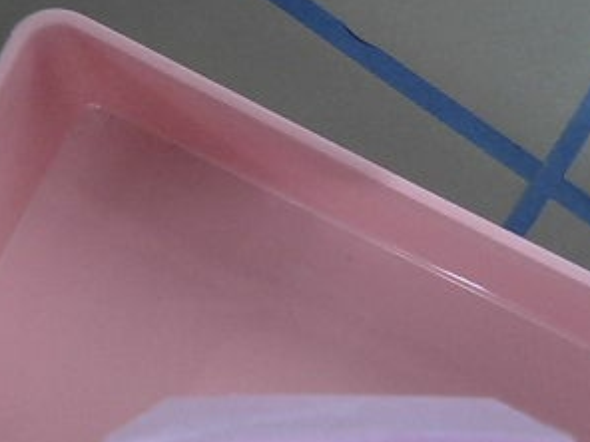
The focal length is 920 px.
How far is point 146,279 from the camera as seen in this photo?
1.166 feet

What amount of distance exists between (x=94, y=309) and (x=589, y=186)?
0.204 meters

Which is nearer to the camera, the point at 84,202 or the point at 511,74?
the point at 84,202

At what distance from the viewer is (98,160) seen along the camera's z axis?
13.95 inches

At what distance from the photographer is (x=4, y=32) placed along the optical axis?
1.161 ft

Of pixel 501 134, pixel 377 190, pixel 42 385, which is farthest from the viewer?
pixel 501 134

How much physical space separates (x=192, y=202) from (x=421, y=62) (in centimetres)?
10.8

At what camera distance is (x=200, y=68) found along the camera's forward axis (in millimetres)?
362

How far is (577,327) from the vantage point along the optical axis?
352 mm

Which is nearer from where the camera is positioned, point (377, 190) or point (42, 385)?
point (377, 190)

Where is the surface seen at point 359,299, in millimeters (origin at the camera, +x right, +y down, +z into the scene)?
(25, 31, 365)

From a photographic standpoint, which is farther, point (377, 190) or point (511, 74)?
point (511, 74)

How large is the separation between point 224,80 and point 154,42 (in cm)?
3.1

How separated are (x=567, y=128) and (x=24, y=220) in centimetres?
21.9

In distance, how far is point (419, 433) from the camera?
0.125 meters

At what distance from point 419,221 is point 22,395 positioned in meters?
0.165

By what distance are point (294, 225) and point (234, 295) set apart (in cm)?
3.6

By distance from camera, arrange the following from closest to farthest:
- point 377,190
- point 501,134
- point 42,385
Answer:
point 377,190 < point 42,385 < point 501,134

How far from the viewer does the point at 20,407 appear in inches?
13.75

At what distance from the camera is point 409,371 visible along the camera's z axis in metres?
0.367

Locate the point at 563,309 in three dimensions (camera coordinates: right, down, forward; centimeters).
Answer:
(9.4, 3.1, 32.9)

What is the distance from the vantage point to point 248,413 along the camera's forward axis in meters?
0.137

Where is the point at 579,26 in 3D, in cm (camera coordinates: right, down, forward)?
(11.7, -8.0, 38.1)
